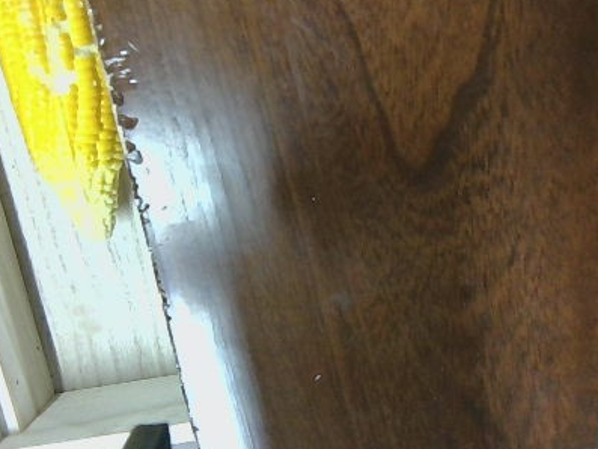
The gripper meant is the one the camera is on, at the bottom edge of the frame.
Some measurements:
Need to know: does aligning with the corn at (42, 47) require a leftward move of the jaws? yes
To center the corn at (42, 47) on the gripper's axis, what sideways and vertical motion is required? left 0.124 m / up 0.098 m
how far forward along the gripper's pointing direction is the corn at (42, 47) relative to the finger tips about 0.126 m
